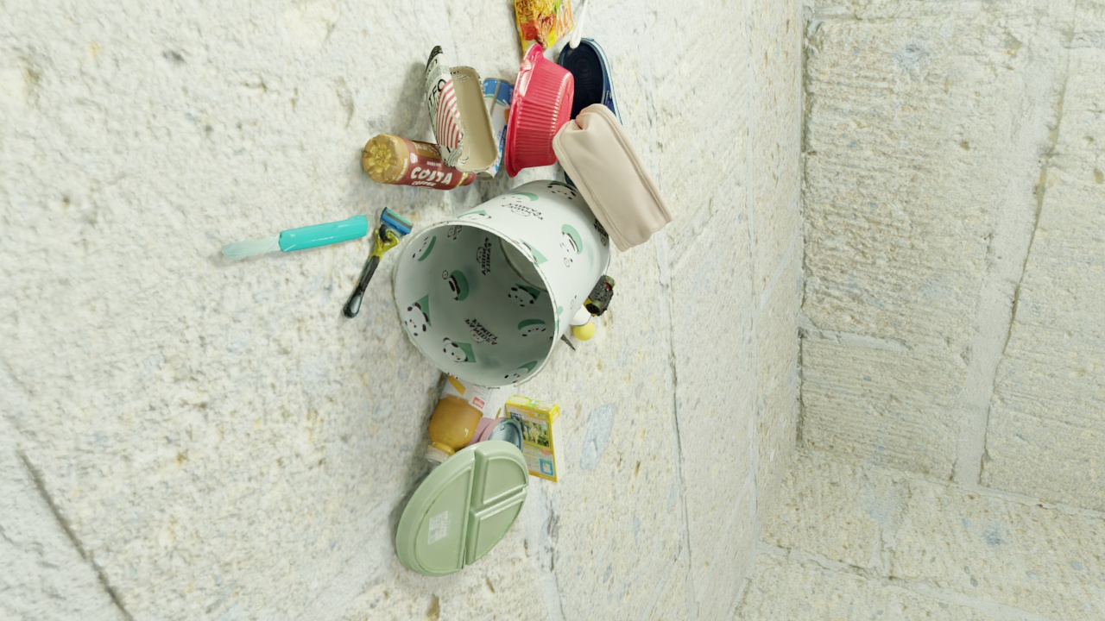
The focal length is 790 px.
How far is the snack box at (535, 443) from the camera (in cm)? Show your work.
Edges: (531, 398), (534, 476)
Real size parallel to the image plane: about 12.9 cm
Apparent size = sqrt((534 - 531)^2 + (476 - 398)^2) = 78 px
Distance = focal length * real size / apparent size = 790 * 12.9 / 78 = 130.7 cm
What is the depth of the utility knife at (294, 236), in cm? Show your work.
Edges: (222, 255), (368, 225)
Real size parallel to the image plane: about 16.2 cm
Apparent size = sqrt((368 - 222)^2 + (255 - 225)^2) = 149 px
Distance = focal length * real size / apparent size = 790 * 16.2 / 149 = 85.9 cm
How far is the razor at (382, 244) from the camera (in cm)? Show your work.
Edges: (400, 215), (342, 312)
Real size parallel to the image plane: about 13.6 cm
Apparent size = sqrt((400 - 342)^2 + (312 - 215)^2) = 113 px
Distance = focal length * real size / apparent size = 790 * 13.6 / 113 = 95.1 cm
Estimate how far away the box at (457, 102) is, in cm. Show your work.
Edges: (440, 47), (469, 173)
Real size parallel to the image plane: about 16.1 cm
Apparent size = sqrt((469 - 440)^2 + (173 - 47)^2) = 129 px
Distance = focal length * real size / apparent size = 790 * 16.1 / 129 = 98.6 cm
